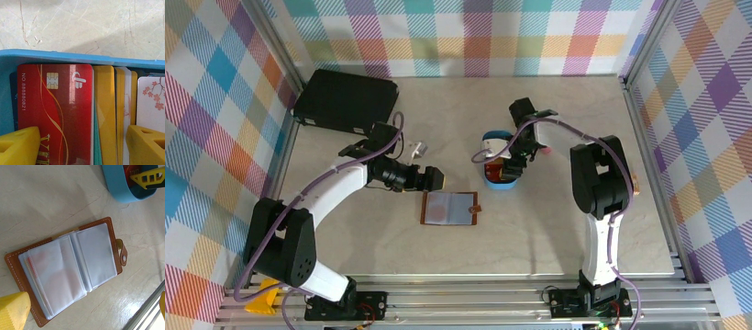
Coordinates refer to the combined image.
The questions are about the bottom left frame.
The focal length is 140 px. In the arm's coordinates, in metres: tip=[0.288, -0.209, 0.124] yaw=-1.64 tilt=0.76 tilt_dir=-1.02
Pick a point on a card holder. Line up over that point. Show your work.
Card holder: pixel (71, 268)
Going straight down, the gripper lands at: (47, 274)
Gap right in the picture: about 0.033 m
Gap up in the picture: about 0.003 m
Picture right, in the arm's axes = (cos(yaw), sin(yaw)) = (cos(-1.64), sin(-1.64)) = (-0.069, -0.998)
Picture up, in the arm's axes = (-sin(yaw), cos(yaw)) = (0.998, -0.069)
Move = gap right * picture right + gap up * picture up = 0.033 * (-0.069, -0.998) + 0.003 * (0.998, -0.069) = (0.001, -0.033) m
Target = tip + move = (0.288, -0.209) + (0.001, -0.033) = (0.289, -0.242) m
Length of the move = sqrt(0.001^2 + (-0.033)^2) = 0.033 m
Lined up before the move (within 0.02 m)? 0.033 >= 0.02, so no
